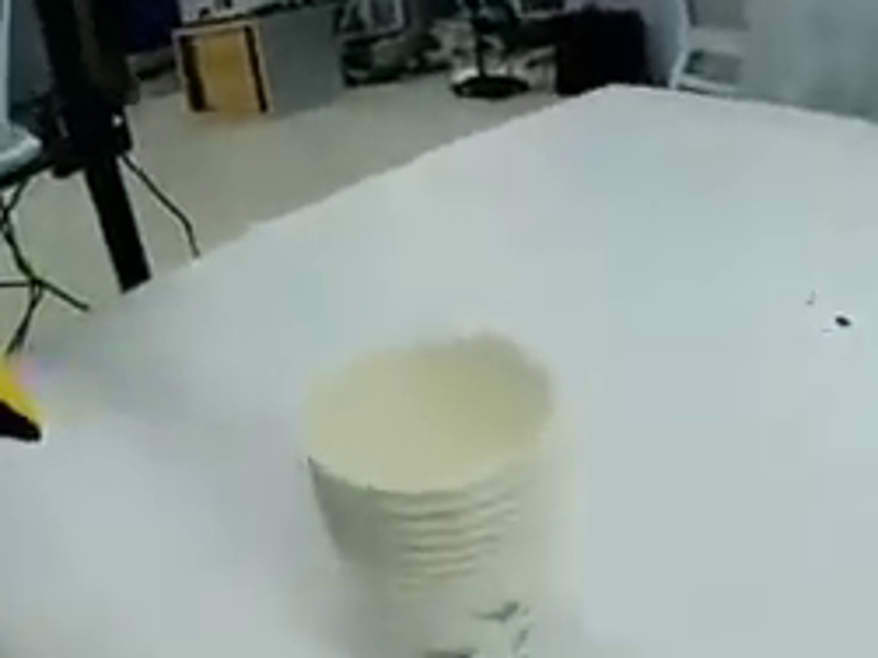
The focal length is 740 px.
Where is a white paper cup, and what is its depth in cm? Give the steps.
Pixel: (432, 432)
Endpoints: (320, 505), (554, 505)
Size in pixels = 554 - 320 = 234 px
Physical size: about 6.6 cm
Depth = focal length * physical size / size in pixels = 740 * 6.6 / 234 = 20.9 cm
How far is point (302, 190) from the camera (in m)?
2.94
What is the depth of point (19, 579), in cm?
31.6
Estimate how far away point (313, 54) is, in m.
4.45
